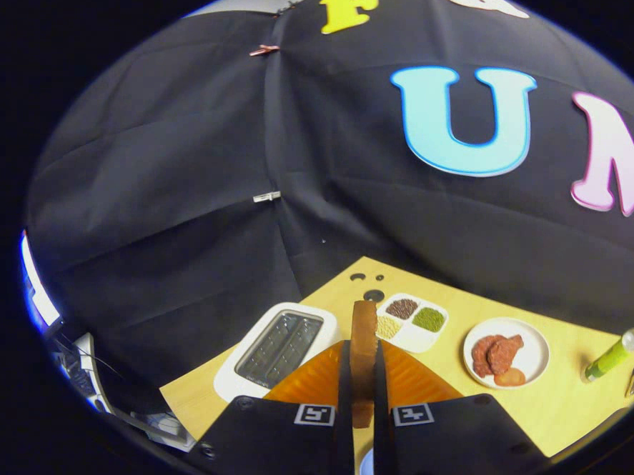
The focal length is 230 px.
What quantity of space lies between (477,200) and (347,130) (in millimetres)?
423

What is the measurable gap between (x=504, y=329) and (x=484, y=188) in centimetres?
36.9

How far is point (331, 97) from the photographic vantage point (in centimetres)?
59.5

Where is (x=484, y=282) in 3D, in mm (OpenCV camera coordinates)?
(439, 135, 497)

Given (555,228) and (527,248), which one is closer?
(555,228)

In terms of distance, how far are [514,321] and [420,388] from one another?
0.48 metres

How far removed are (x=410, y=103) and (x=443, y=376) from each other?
681 millimetres

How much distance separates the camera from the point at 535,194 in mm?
319

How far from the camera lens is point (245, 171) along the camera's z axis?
763 mm

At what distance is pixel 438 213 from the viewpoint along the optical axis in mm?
530

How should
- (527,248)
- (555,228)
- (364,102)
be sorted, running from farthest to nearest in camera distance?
(364,102)
(527,248)
(555,228)

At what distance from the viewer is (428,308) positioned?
18.41 inches

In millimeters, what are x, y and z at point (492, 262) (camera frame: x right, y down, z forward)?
(430, 67, 459)

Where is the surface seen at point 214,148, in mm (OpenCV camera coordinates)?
(-344, -324, 652)

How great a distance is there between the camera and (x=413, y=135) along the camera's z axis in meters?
0.48

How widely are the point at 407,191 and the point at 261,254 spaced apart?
1.905 feet

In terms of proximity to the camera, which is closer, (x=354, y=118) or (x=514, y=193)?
(x=514, y=193)

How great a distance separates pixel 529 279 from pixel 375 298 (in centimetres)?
40.9

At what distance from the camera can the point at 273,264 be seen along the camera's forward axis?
3.023ft

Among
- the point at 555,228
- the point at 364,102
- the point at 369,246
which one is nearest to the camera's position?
the point at 555,228

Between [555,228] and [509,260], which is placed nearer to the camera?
[555,228]

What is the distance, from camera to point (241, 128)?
0.70m

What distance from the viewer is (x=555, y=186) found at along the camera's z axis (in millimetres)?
274
